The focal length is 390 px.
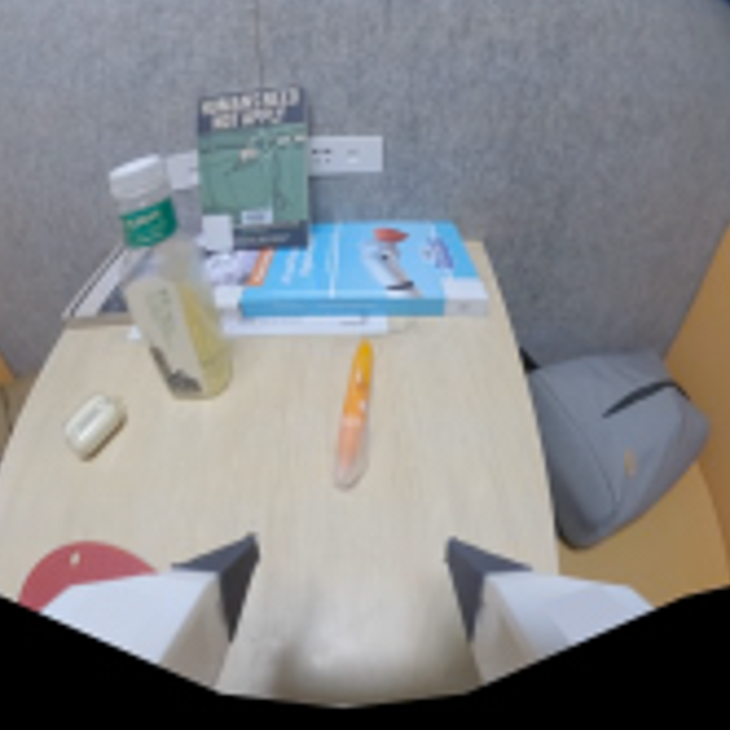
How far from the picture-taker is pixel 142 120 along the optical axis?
0.373 meters

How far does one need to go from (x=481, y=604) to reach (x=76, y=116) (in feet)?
2.197

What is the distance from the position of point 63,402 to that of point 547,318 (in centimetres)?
72.7

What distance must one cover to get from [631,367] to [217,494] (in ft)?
1.988

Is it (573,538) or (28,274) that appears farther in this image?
(28,274)

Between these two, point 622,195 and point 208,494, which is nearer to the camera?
point 208,494

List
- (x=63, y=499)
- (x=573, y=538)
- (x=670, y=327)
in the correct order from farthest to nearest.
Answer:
1. (x=670, y=327)
2. (x=573, y=538)
3. (x=63, y=499)

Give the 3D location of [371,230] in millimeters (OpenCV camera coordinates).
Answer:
(10, -176, 484)

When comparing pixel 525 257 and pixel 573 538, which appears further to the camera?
pixel 525 257

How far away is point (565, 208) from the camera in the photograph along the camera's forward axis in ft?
1.596

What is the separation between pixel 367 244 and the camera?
1.505 feet

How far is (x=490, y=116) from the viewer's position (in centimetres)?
39.9

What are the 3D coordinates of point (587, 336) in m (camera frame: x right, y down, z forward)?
(0.435, -0.055, 0.661)

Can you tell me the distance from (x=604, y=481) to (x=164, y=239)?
1.755 ft

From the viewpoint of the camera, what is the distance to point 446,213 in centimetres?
50.1

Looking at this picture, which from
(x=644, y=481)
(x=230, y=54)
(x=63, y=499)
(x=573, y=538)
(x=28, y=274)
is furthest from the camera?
(x=28, y=274)

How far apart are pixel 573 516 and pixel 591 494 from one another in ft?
0.163

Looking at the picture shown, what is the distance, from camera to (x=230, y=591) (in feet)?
0.317

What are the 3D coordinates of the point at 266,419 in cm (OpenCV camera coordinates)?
(-7.9, 4.5, 30.1)

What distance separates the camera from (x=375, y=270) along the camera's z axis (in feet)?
1.366

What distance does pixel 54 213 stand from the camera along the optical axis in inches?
17.46

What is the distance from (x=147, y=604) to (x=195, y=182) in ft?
1.732

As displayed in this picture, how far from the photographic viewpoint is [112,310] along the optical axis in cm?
38.5
